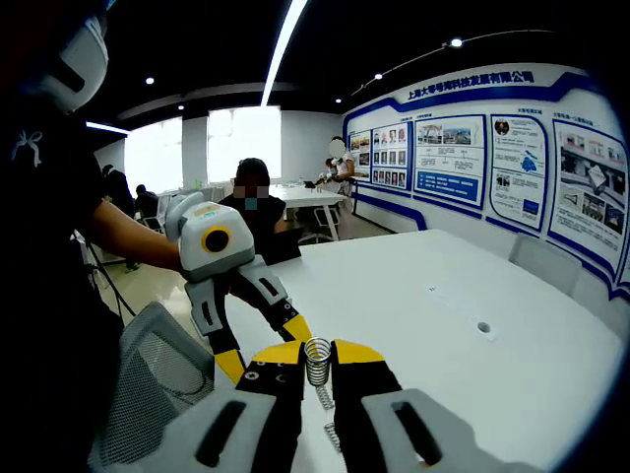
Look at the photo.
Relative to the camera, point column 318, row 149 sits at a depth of 449.8cm.
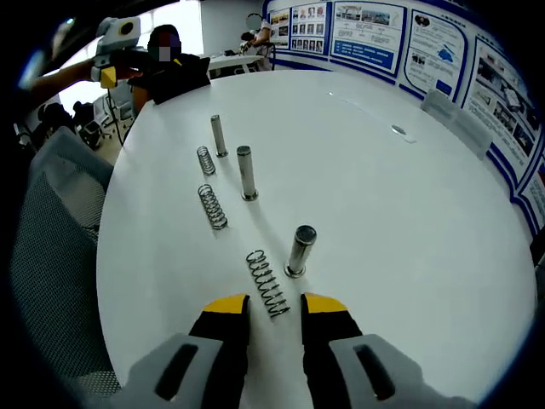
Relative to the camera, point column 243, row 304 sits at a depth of 9.2cm.
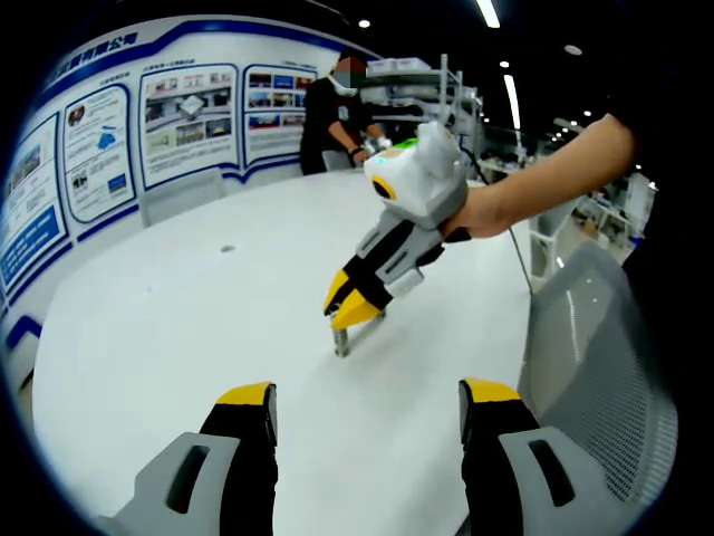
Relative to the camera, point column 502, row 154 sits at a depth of 385.5cm.
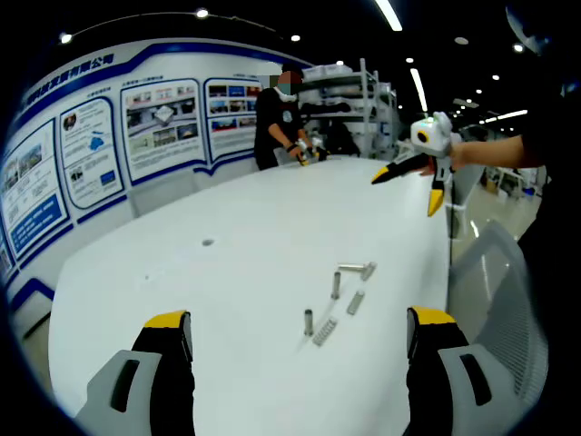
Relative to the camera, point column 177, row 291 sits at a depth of 34.9cm.
